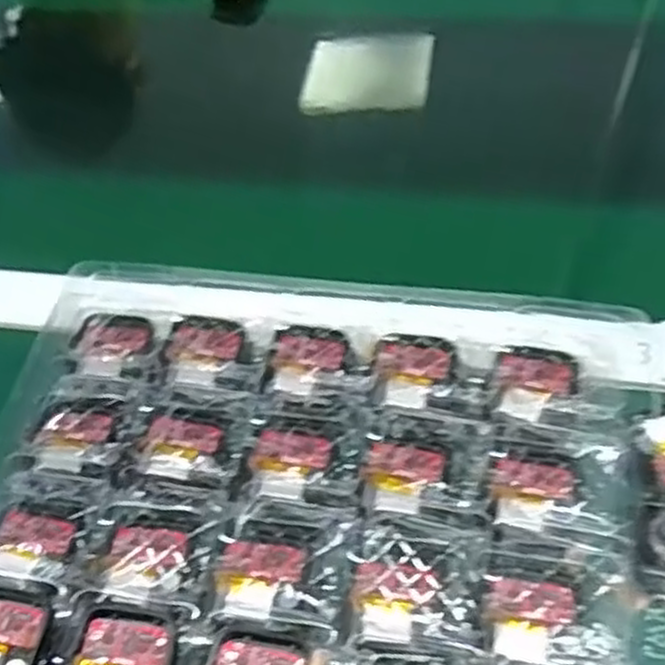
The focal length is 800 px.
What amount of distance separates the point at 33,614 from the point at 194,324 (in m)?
0.161

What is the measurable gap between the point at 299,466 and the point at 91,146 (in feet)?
3.562

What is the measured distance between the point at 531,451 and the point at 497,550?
0.162 feet

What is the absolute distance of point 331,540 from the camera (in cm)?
29.9

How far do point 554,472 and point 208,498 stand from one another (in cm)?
13.9

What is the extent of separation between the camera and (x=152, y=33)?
119.2 cm

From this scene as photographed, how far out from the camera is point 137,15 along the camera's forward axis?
119.6 centimetres

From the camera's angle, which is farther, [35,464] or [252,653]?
[35,464]

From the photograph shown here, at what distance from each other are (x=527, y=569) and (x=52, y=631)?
17.5 cm

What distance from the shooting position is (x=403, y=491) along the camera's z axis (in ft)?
1.061

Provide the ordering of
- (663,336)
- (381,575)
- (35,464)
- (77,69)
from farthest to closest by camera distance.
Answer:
(77,69), (663,336), (35,464), (381,575)

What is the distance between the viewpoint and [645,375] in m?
0.396

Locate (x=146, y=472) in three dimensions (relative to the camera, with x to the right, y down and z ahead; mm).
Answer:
(-77, 58, 321)

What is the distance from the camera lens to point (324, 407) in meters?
0.345

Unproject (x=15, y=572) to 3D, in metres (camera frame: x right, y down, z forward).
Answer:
(-0.123, 0.093, 0.291)

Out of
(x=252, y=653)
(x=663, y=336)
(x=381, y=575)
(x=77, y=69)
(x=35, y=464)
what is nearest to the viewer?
(x=252, y=653)

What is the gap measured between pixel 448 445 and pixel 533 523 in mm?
49

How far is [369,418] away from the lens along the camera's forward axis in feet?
1.121

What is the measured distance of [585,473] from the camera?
12.69 inches

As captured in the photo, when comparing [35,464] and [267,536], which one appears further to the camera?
[35,464]

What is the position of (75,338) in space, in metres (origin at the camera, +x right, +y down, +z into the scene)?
(-0.124, 0.004, 0.382)

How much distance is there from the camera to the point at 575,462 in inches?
12.83

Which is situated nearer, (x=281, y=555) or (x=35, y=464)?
(x=281, y=555)
